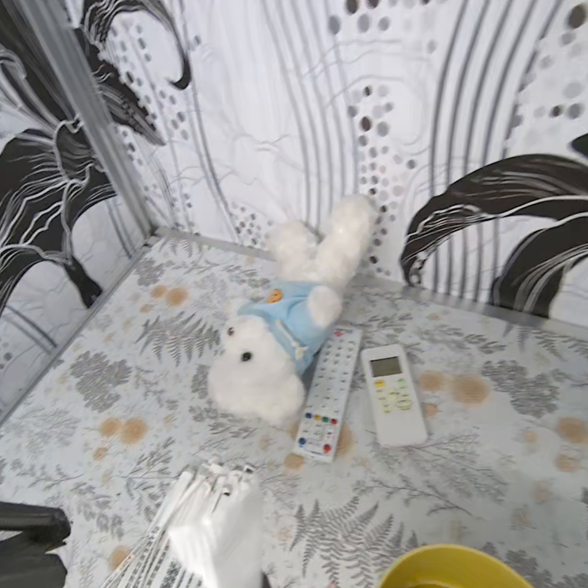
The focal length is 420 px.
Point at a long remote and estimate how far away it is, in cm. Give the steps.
Location: (319, 432)
Endpoints: (312, 458), (342, 327)
Size in pixels = sqrt((342 - 312)^2 + (458 - 327)^2) = 134 px
Physical size: about 17.3 cm
Distance = focal length * physical size / size in pixels = 420 * 17.3 / 134 = 54.2 cm
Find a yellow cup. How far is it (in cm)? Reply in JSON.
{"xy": [460, 567], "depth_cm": 31.8}
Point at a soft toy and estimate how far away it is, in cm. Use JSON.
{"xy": [273, 337], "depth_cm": 50.3}
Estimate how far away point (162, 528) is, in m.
0.499
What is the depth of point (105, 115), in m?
0.718
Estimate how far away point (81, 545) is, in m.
0.522
